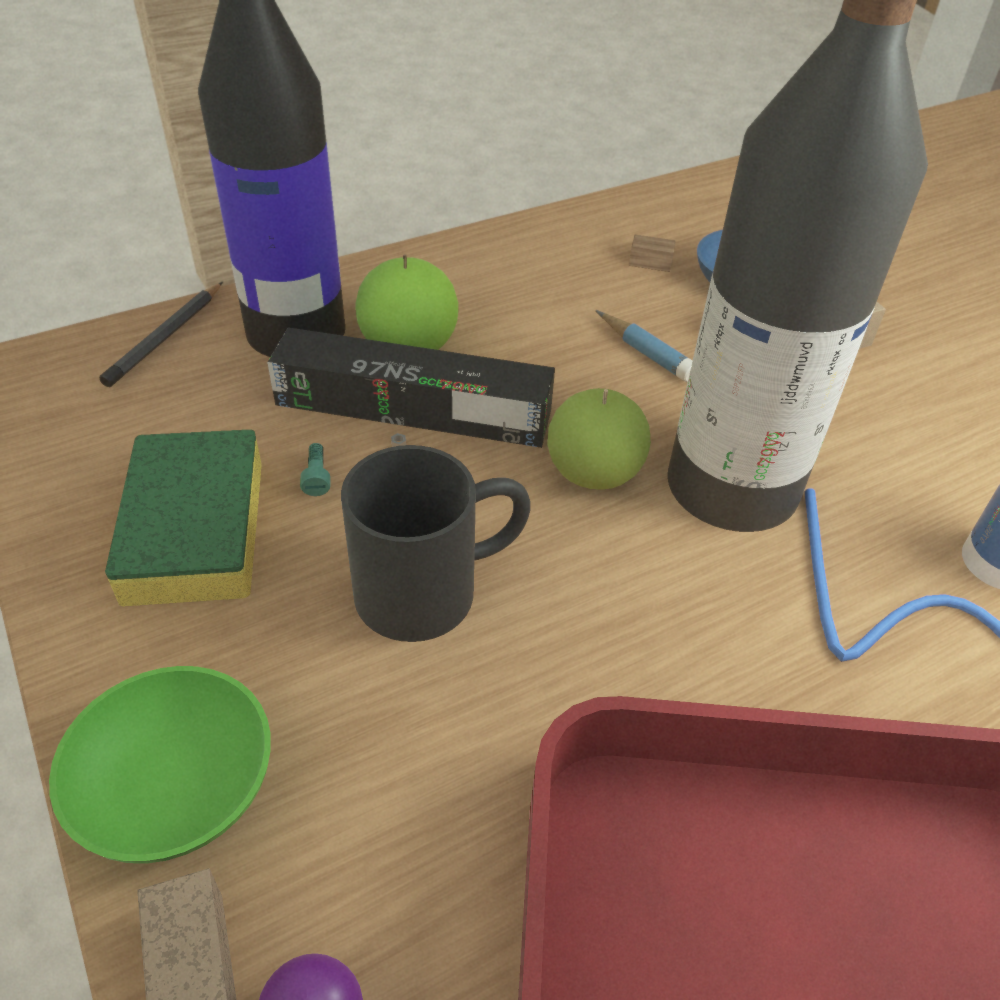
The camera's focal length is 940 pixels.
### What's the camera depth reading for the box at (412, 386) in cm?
62.9 cm

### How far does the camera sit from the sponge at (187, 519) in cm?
55.0 cm

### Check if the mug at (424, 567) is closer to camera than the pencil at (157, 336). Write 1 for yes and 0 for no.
1

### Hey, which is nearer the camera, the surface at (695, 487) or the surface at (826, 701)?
the surface at (826, 701)

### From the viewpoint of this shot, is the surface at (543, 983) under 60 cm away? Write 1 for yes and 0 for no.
1

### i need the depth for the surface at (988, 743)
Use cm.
44.9 cm

